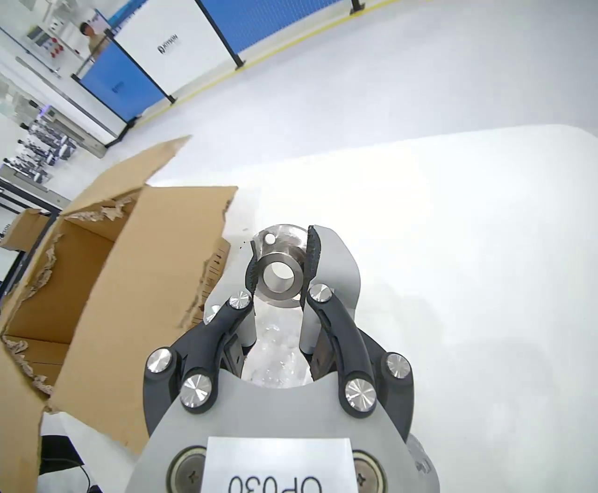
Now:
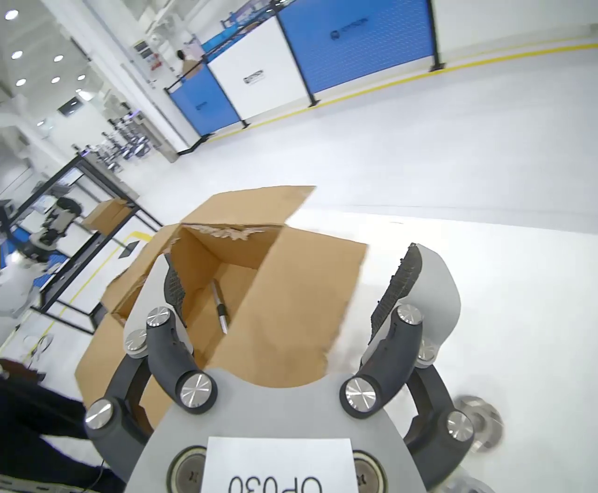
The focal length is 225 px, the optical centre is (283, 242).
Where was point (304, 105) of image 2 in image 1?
[231, 68]
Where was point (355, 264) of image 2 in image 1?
[221, 213]
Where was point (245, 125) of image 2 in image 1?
[172, 101]
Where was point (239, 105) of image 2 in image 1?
[160, 79]
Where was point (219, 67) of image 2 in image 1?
[127, 39]
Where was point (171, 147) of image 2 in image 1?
[95, 140]
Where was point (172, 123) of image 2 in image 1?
[88, 113]
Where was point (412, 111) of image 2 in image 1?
[342, 57]
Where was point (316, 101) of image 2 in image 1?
[243, 61]
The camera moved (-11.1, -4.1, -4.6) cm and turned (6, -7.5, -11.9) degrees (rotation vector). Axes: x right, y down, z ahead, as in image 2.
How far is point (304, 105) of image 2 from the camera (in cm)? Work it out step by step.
Same point in image 1: (231, 68)
Lens distortion: too large to triangulate
Depth ≈ 302.2 cm
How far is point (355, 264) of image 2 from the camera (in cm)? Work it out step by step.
Same point in image 1: (221, 213)
Lens distortion: small
Corrected for the turn = (221, 213) rotated by (-6, 7.5, 11.9) degrees = (257, 228)
Shift in x = 257 − 355 = -98 px
Pixels from centre = 257 − 283 = -26 px
Depth = (focal length × move right − pixels from centre × move ahead) / shift = (225 × (-11.1) − (-26) × (-4.6)) / (-98) = (-2497.5 − 119.6) / (-98) = -2617.1 / (-98) = 26.7 cm
